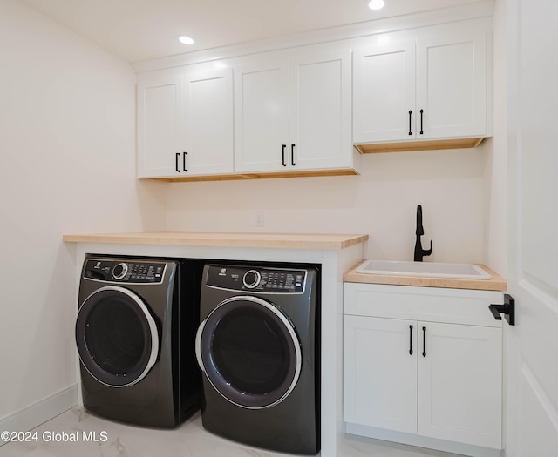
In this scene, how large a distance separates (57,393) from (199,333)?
1070 millimetres

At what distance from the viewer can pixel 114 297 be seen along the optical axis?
192cm

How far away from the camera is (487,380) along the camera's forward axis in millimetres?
1603

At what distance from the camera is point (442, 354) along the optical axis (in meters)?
1.67

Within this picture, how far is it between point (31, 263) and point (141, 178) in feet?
3.29

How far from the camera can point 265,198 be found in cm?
275

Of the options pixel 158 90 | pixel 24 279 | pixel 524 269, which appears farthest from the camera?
pixel 158 90

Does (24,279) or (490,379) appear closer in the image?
(490,379)

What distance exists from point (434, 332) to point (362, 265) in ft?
1.95

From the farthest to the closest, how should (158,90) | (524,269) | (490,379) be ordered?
1. (158,90)
2. (490,379)
3. (524,269)

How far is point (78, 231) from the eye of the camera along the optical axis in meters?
2.24

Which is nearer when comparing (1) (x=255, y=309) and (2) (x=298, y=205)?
(1) (x=255, y=309)

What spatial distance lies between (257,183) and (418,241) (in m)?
1.27

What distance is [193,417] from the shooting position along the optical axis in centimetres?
204

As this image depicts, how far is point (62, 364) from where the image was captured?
2127mm

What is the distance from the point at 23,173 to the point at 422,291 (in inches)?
86.3

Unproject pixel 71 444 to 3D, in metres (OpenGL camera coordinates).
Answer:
(-1.08, -1.12, -1.81)

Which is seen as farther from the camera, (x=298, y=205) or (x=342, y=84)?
(x=298, y=205)

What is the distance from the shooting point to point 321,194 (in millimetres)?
2598

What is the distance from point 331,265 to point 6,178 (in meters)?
1.74

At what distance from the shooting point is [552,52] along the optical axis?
2.10 ft

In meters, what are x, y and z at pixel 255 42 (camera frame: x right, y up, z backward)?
(-0.16, 1.26, -2.35)

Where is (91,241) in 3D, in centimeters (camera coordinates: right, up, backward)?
(-112, -8, -209)
